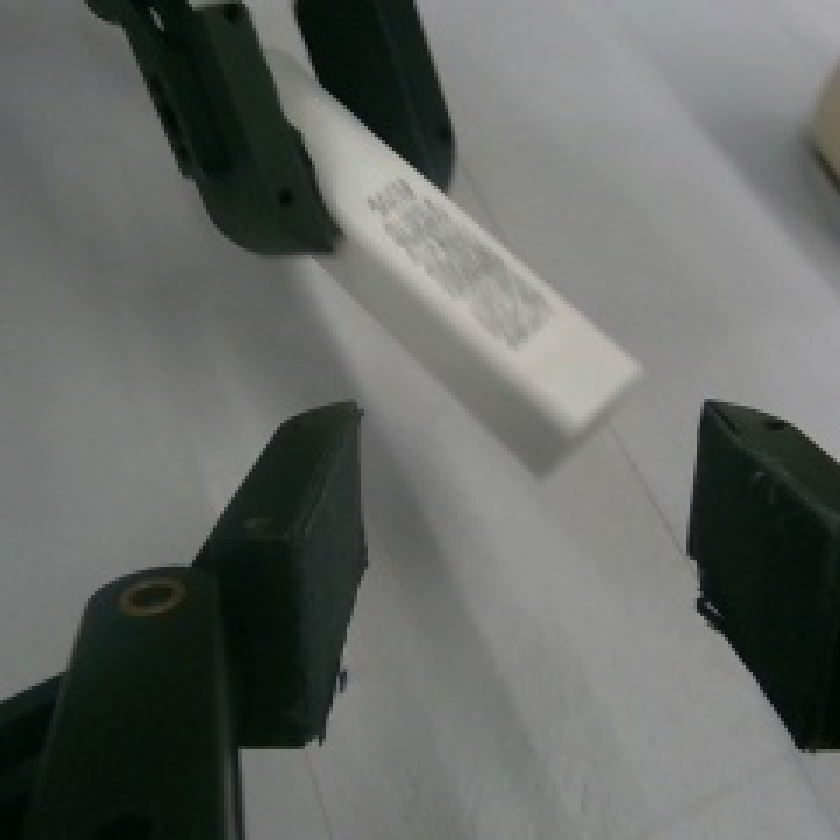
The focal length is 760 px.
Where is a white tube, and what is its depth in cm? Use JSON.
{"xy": [484, 323], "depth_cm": 11.9}
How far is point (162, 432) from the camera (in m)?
0.167
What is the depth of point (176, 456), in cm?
16.5
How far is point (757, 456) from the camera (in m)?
0.085
